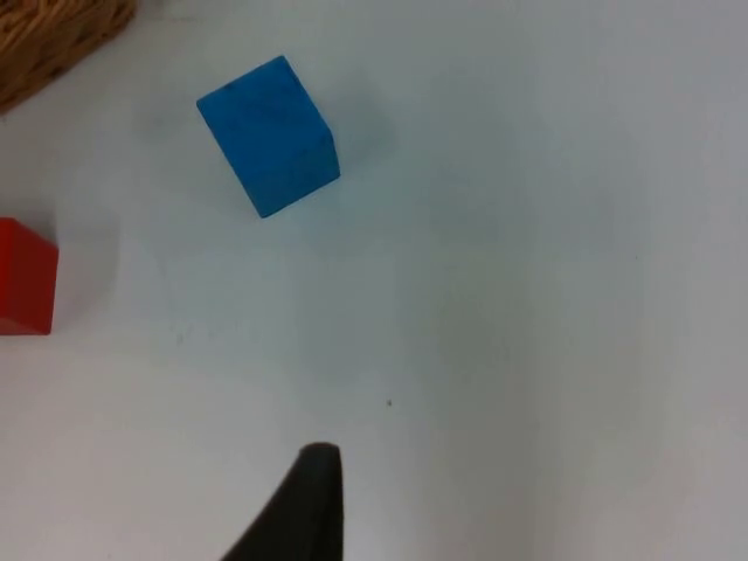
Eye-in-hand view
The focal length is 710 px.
<question>Determine the physical width of the flat-faced blue block. Use m. Round it.</question>
<answer>0.05</answer>
<question>Say the depth of the wicker basket. Use m. Round it.</question>
<answer>0.36</answer>
<question>Give the depth of the flat-faced blue block relative to the camera. Use m. Round it.</question>
<answer>0.34</answer>
